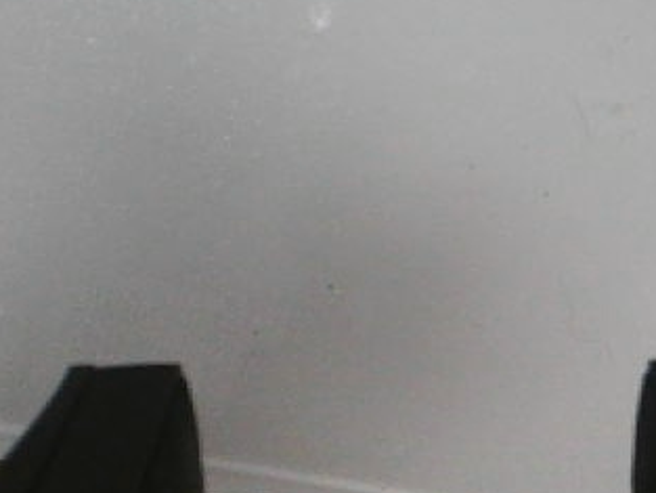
**Question:** which one is more distant point x=51, y=491 or point x=212, y=36
Reply in plain English.
**Answer:** Point x=212, y=36, by depth.

**Question:** How far away from the viewer does point x=573, y=303 sit? (in centimeters) Reply in plain English.
**Answer:** Roughly 31.3 centimeters.

**Question:** Tell me how far into the scene point x=478, y=401 sits, measured from the camera. (in centimeters) Reply in plain English.
**Answer:** About 30.8 centimeters from the camera.

